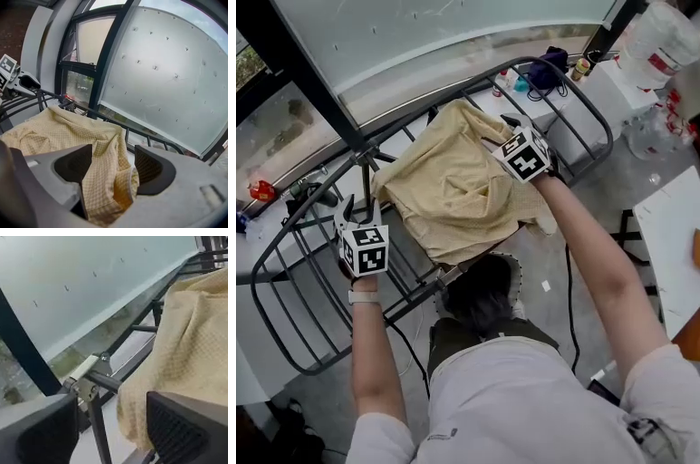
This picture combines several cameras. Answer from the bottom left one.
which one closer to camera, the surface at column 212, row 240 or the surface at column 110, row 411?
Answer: The surface at column 110, row 411.
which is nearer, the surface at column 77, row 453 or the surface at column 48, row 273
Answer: The surface at column 48, row 273.
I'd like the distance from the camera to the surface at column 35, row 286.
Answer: 54 centimeters.
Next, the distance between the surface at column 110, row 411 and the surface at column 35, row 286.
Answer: 67 centimeters.
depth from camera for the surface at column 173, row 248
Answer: 100 centimeters.
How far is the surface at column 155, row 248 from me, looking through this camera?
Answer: 88 centimeters.
